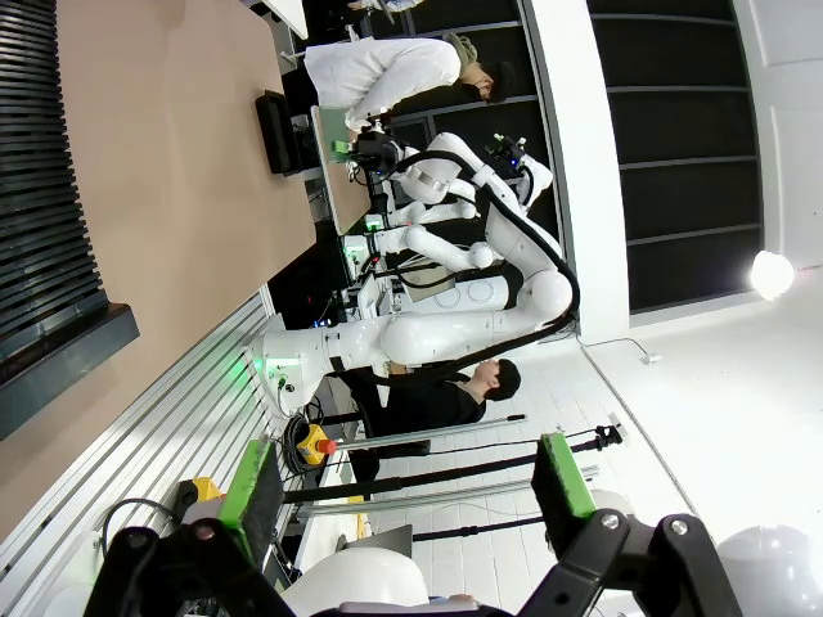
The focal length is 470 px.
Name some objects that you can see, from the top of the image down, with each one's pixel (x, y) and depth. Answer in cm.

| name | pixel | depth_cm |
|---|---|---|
| white rounded object | [772, 274] | 239.1 |
| white rounded object | [408, 339] | 99.4 |
| white rounded object | [369, 575] | 33.4 |

